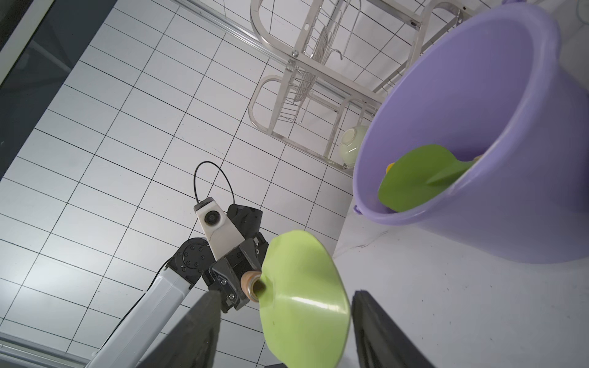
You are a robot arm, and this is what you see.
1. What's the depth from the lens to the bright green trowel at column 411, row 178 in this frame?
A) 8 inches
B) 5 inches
A) 8 inches
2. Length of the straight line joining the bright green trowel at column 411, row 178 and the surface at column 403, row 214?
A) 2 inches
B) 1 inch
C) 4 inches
A) 2 inches
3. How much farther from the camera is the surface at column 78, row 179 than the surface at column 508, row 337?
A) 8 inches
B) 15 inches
B) 15 inches
